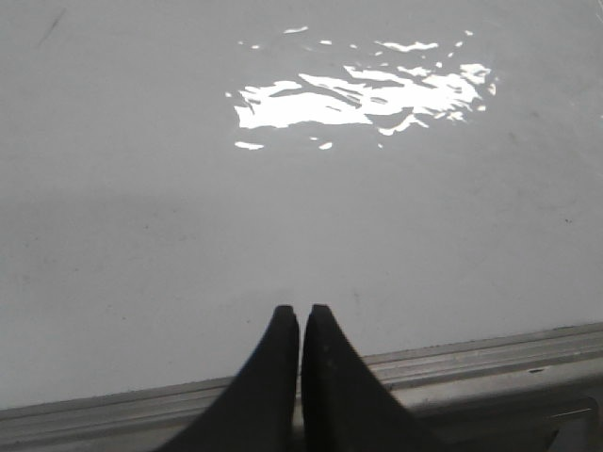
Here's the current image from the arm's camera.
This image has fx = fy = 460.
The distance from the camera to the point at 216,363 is 6.6 inches.
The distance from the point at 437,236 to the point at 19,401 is 6.3 inches.
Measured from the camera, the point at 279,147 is 7.3 inches away.
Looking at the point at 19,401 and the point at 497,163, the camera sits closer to the point at 19,401.
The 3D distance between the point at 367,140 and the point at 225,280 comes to 3.2 inches.
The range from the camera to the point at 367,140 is 7.6 inches.
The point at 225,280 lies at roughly 7.0 inches from the camera.
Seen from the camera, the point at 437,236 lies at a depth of 7.5 inches.
